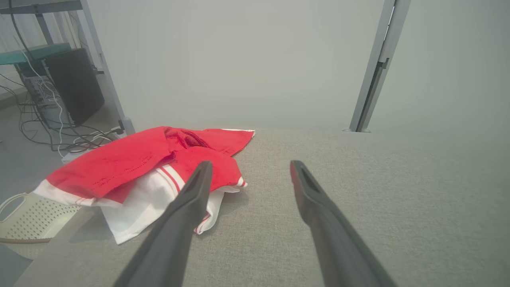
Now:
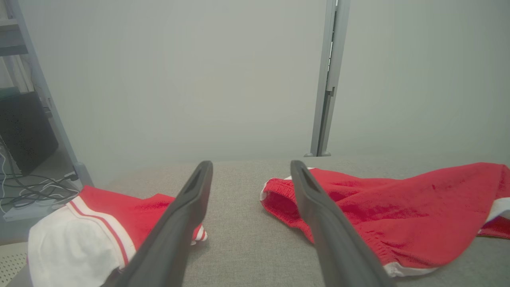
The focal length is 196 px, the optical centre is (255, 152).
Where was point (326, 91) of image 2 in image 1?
[379, 63]
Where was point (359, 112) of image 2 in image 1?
[412, 88]
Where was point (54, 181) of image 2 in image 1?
[102, 133]
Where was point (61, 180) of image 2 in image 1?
[109, 133]
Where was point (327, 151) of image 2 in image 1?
[368, 129]
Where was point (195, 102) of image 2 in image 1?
[236, 65]
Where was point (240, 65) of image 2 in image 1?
[287, 27]
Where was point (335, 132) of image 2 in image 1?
[380, 109]
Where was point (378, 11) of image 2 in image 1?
out of view
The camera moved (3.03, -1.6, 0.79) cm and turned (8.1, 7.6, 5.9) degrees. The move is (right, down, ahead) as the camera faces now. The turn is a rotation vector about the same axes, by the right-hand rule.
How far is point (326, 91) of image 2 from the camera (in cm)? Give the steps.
Match in image 1: (379, 63)
Lens distortion: small
With the camera's turn undone = (379, 63) rotated by (-8.1, -7.6, -5.9) degrees = (333, 90)
Shift in x = 333 - 326 = 7 px, too small to triangulate
Estimated depth ≈ 72.6 cm
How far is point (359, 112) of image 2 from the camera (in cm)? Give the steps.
Match in image 1: (412, 88)
Lens distortion: too large to triangulate
Estimated depth ≈ 75.5 cm
